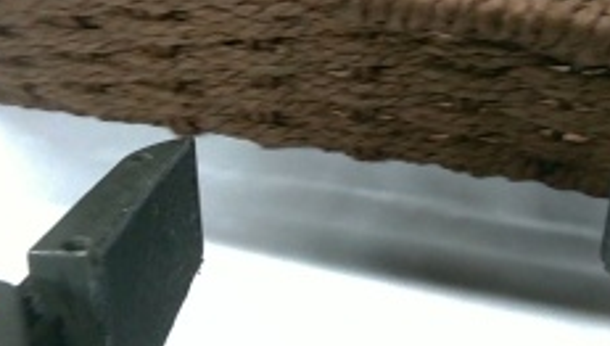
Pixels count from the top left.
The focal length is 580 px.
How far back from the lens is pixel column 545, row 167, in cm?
roughly 13.8 cm
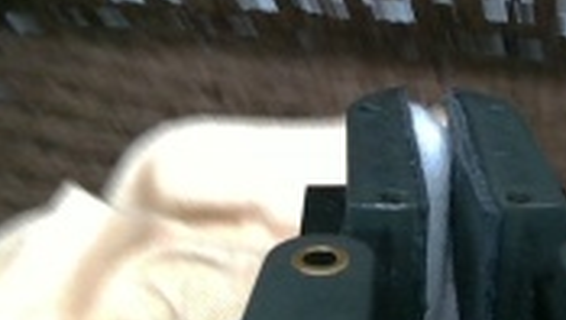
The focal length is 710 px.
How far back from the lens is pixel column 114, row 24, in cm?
roughly 26.1 cm
